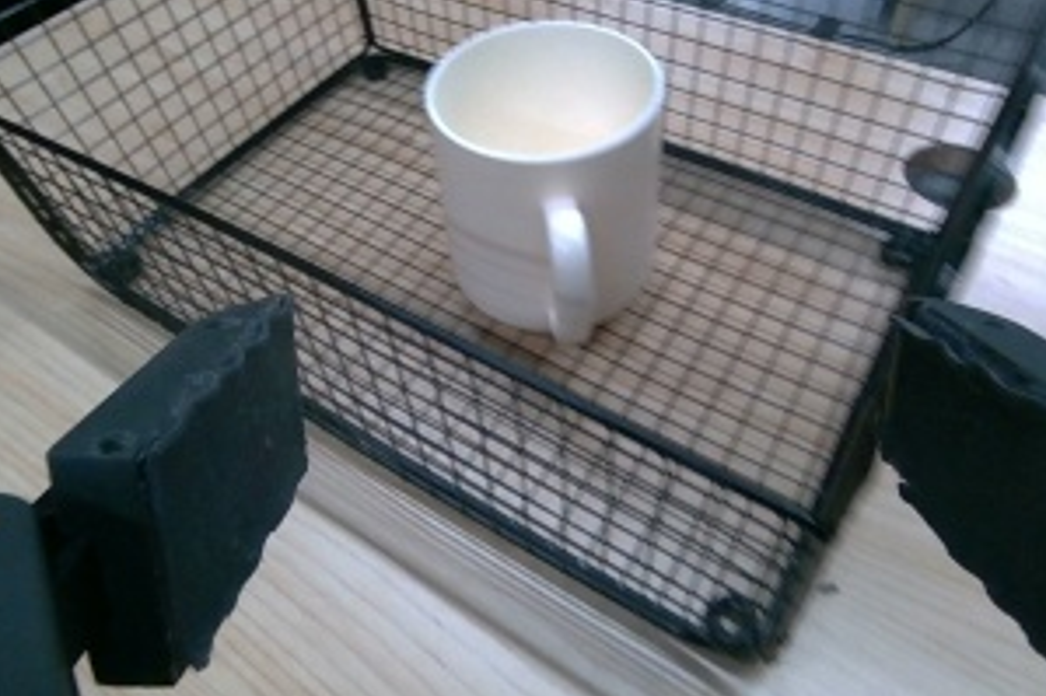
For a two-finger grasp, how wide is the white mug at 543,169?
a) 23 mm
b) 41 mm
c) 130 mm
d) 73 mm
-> d)
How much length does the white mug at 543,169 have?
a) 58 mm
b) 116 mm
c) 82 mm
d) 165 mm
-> b)
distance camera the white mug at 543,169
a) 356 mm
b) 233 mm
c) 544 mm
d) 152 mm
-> b)
